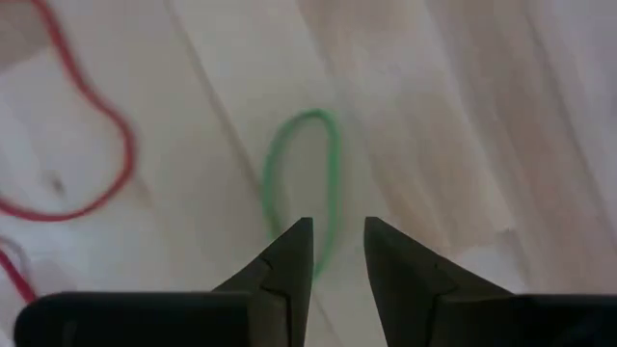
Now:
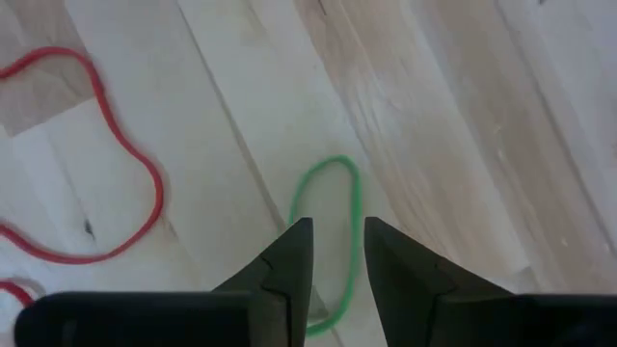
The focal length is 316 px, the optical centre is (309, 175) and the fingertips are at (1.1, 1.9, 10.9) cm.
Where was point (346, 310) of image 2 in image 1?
[327, 262]
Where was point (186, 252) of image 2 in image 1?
[159, 209]
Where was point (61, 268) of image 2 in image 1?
[33, 225]
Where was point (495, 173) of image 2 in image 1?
[483, 132]
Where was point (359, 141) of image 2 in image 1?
[339, 97]
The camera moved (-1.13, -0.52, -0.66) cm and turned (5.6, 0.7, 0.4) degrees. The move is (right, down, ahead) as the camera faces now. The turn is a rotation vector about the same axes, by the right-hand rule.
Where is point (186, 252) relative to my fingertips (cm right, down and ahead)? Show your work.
Same point in image 1: (159, 209)
Lens distortion: small
With the camera's turn undone = (159, 209) rotated by (-5.6, -0.7, -0.4) degrees = (152, 242)
Parallax in x = 152 - 186 = -34 px
Pixels from centre = 152 - 309 = -157 px
Depth = (focal length × move right - pixels from centre × move ahead) / parallax = (316 × (-1.13) - (-157) × (-0.66)) / (-34) = (-357.08 - 103.62) / (-34) = -460.7 / (-34) = 13.5 cm
Right of the camera = (x - centre x) × depth / focal length = (186 - 309) × 13.5 / 316 = -5.3 cm
Down from the camera = (y - centre y) × depth / focal length = (252 - 175) × 13.5 / 316 = 3.3 cm
From the fingertips = (right, down, depth) - fingertips = (-5.3, 3.3, 13.5) - (1.1, 1.9, 10.9) = (-6.4, 1.4, 2.6) cm
Between the fingers? no
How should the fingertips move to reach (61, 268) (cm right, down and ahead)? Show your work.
Same point in image 1: (33, 225)
Lens distortion: small
With the camera's turn undone = (33, 225) rotated by (-5.6, -0.7, -0.4) degrees = (21, 260)
Parallax in x = 21 - 61 = -40 px
Pixels from centre = 21 - 309 = -288 px
Depth = (focal length × move right - pixels from centre × move ahead) / parallax = (316 × (-1.13) - (-288) × (-0.66)) / (-40) = (-357.08 - 190.08) / (-40) = -547.16 / (-40) = 13.7 cm
Right of the camera ≈ -10.9 cm
Down from the camera ≈ 4.1 cm
From the fingertips = (right, down, depth) - fingertips = (-10.9, 4.1, 13.7) - (1.1, 1.9, 10.9) = (-12.0, 2.2, 2.8) cm
Between the fingers? no
